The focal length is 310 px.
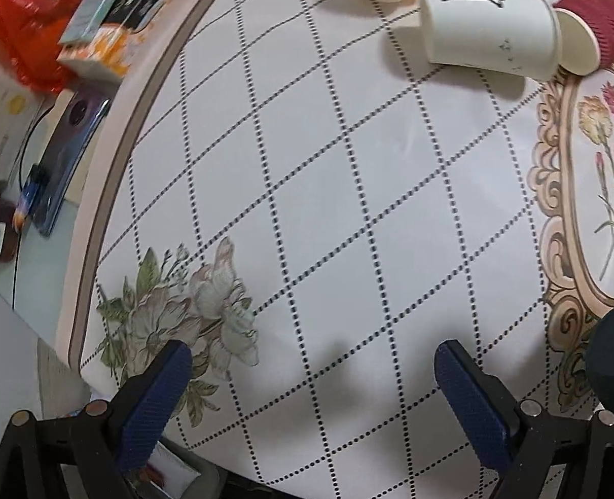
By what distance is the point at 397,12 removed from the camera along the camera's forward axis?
19.0cm

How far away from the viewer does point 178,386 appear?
0.096 m

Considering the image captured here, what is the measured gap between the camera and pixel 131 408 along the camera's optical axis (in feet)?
0.221

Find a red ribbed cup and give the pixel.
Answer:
(605, 23)

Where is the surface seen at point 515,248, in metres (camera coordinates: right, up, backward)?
(0.137, 0.001, -0.173)

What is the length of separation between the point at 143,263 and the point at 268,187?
0.372 ft

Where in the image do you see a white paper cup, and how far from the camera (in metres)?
(486, 32), 0.132 metres

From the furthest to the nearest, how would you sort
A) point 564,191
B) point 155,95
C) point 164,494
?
point 164,494
point 155,95
point 564,191

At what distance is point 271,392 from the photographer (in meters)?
0.195

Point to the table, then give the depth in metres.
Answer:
[360,187], 0.191 metres

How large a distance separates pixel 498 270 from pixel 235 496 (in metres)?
0.757

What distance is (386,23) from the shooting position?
0.191m

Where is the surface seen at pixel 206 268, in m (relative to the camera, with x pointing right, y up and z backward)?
(-0.069, -0.013, -0.206)

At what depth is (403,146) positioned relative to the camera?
0.615 feet

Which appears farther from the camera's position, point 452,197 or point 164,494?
point 164,494

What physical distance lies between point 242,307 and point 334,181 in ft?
0.333

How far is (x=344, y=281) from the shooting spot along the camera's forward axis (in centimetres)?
19.1

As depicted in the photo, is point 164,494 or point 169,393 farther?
point 164,494

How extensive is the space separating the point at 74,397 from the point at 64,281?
1.598 feet

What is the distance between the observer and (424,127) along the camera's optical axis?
185 mm
